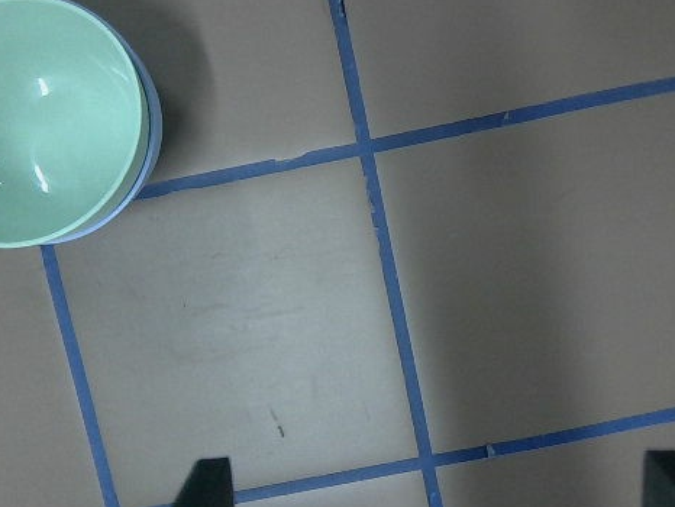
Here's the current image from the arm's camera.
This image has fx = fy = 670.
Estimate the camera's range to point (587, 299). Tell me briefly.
The photo places point (587, 299) at a depth of 47.2 centimeters.
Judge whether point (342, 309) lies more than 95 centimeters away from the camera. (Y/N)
N
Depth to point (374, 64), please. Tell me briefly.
In camera coordinates, point (374, 64) has a depth of 45.6 centimeters.
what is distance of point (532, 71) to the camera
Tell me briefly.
The camera sees point (532, 71) at a depth of 44.9 centimeters.
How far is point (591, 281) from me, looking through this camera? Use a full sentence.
The estimated depth of point (591, 281) from the camera is 47.0 centimeters.
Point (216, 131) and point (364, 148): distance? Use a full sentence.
Point (364, 148) lies at a distance from point (216, 131) of about 10.4 centimeters.
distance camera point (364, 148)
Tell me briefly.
Looking through the camera, point (364, 148) is about 46.7 centimeters away.
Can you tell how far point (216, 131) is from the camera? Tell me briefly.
From the lens, point (216, 131) is about 47.3 centimeters away.
